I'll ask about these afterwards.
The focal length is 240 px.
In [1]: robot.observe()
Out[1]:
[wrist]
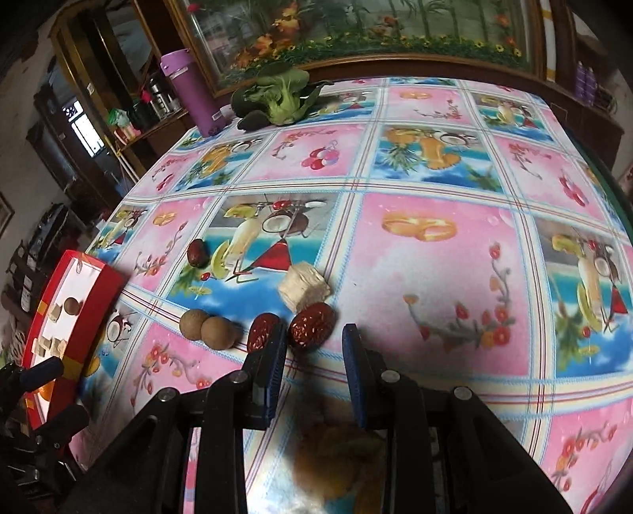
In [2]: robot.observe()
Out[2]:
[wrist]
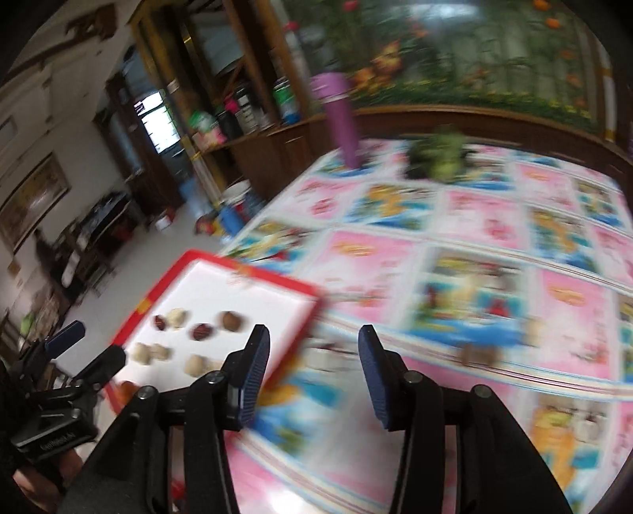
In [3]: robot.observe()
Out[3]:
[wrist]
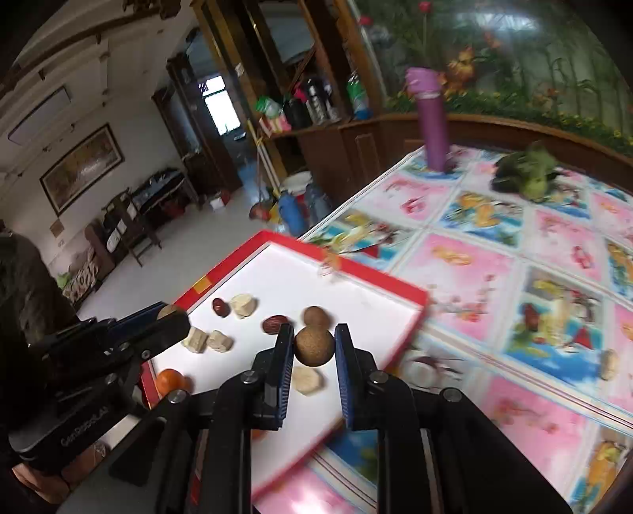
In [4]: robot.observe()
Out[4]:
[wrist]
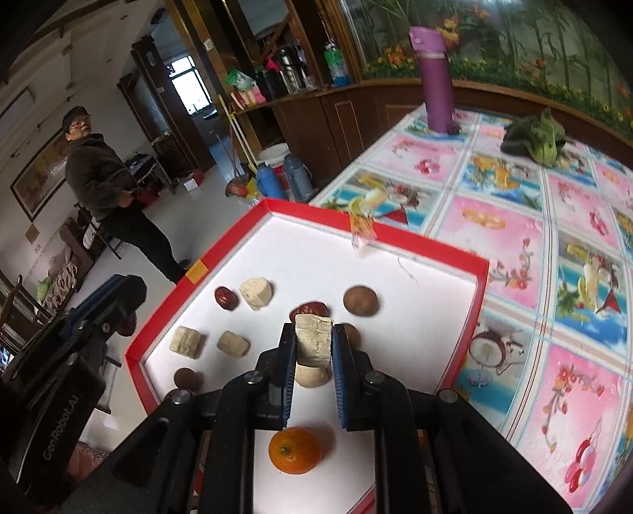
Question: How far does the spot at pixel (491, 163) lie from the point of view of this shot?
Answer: Roughly 27.6 centimeters

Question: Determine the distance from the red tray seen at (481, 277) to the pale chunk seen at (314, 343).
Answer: Roughly 14.4 centimeters

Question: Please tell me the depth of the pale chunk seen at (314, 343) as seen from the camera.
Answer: Roughly 10.6 centimeters

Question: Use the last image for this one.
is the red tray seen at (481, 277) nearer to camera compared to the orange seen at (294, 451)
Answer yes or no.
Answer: No

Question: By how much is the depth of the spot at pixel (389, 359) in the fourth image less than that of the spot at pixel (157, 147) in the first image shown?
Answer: 113.3 centimeters

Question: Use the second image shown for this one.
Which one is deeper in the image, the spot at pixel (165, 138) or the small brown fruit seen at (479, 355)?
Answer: The spot at pixel (165, 138)

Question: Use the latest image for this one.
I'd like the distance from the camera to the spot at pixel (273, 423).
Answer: Roughly 6.2 centimeters

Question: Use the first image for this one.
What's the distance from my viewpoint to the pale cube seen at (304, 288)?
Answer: Roughly 12.6 centimeters

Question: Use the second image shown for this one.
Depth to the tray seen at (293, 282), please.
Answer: Roughly 25.7 centimeters

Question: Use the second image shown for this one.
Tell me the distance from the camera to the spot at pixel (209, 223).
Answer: Roughly 214.0 centimeters

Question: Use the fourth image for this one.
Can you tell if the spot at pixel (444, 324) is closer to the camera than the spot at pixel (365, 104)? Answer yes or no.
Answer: Yes

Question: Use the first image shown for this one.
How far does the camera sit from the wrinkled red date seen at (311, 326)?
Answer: Roughly 12.0 centimeters

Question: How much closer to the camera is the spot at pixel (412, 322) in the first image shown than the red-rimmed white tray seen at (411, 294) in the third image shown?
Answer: 8.8 centimeters

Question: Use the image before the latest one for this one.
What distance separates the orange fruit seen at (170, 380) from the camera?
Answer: Roughly 19.3 centimeters

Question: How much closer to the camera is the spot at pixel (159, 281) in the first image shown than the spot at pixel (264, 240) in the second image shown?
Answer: 18.6 centimeters

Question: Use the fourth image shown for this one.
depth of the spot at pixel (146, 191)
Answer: Roughly 309.1 centimeters

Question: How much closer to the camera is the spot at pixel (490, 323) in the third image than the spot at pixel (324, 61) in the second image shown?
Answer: 82.7 centimeters

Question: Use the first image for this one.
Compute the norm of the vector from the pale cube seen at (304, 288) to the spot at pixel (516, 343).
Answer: Roughly 12.5 centimeters

